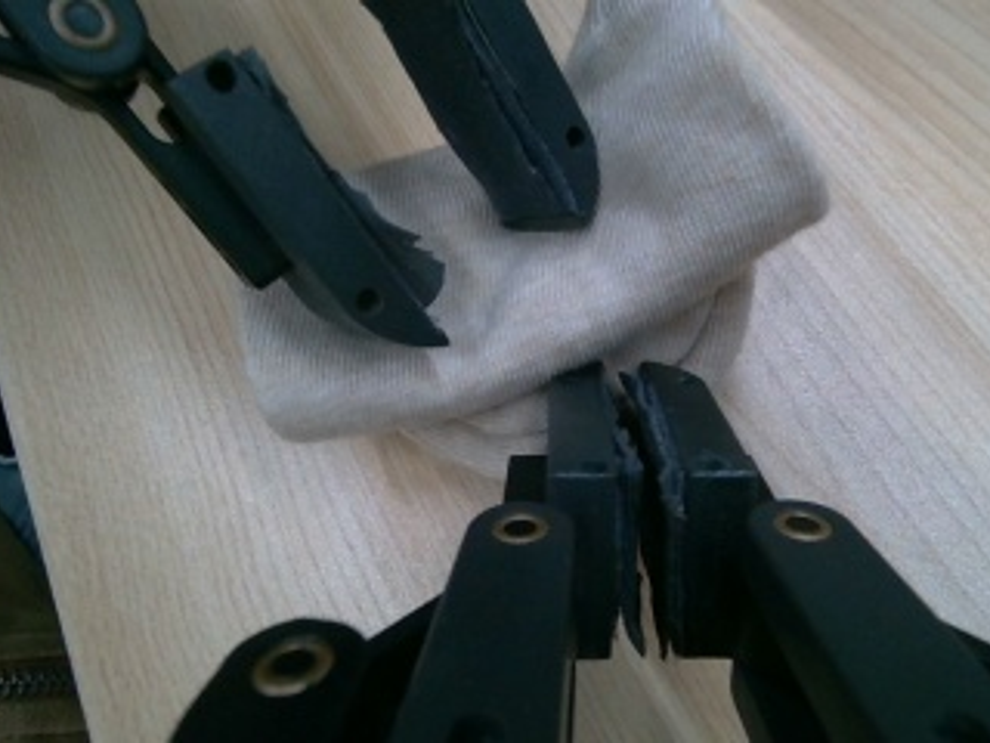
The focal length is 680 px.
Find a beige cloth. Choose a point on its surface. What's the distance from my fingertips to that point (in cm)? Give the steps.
Where the fingertips would meet: at (618, 410), depth ≈ 11.2 cm
Beige cloth: at (623, 292), depth ≈ 8.5 cm
Ahead = object depth − fingertip depth = 8.5 − 11.2 = -2.7 cm
Right of the fingertips ≈ -0.1 cm
Down from the fingertips ≈ -1.6 cm
Straight-line distance = √(ahead² + right² + down²) = √((-2.7)² + (-0.1)² + (-1.6)²) = 3.1 cm
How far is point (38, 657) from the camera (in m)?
0.153
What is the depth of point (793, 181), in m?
0.081
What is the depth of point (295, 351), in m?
0.099
